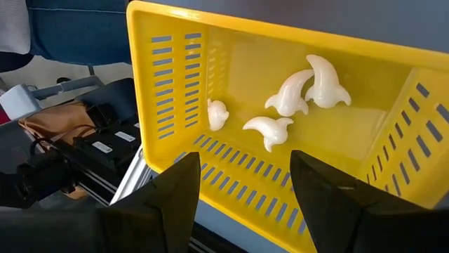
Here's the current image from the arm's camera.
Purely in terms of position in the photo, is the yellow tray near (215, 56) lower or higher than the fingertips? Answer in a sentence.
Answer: In the photo, the yellow tray near (215, 56) appears higher than the fingertips.
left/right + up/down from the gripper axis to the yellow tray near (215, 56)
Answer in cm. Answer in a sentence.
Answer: You'd move 1.6cm to the left and 4.4cm up.
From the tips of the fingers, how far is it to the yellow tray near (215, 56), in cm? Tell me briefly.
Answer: 8.9cm from the fingertips.
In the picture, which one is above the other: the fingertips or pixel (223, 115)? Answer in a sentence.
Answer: In the picture, pixel (223, 115) is above the fingertips.
